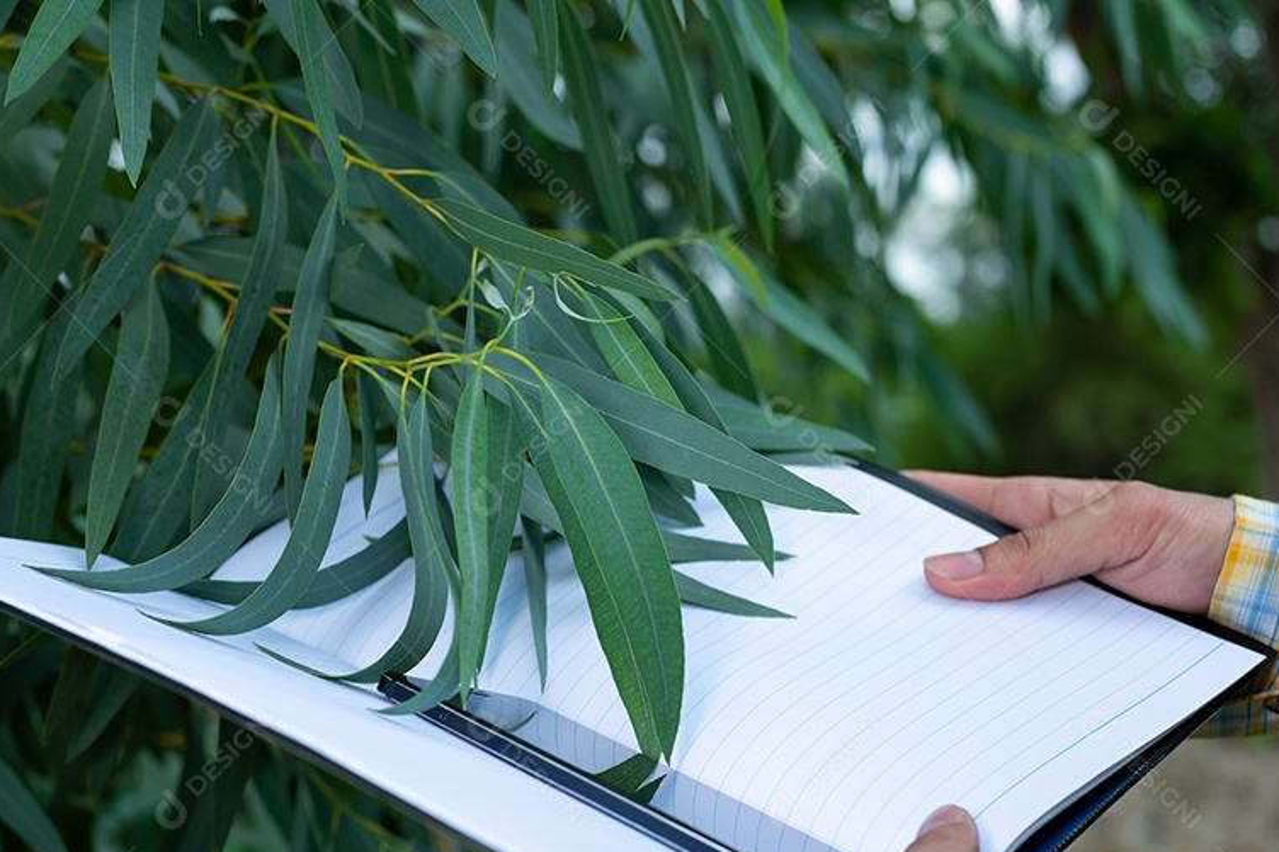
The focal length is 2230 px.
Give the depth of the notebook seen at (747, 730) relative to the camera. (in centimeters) 56.6
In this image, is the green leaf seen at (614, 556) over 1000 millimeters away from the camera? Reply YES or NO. NO
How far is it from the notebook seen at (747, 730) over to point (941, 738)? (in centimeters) 4.9
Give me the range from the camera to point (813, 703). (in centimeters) 57.0
